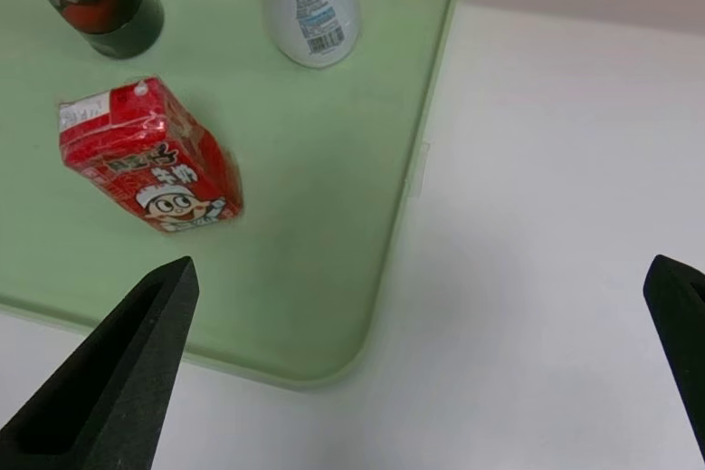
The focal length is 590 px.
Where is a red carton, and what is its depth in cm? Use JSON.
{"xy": [140, 148], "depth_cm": 24.0}
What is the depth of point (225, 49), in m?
0.339
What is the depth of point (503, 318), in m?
0.292
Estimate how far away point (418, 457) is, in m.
0.286
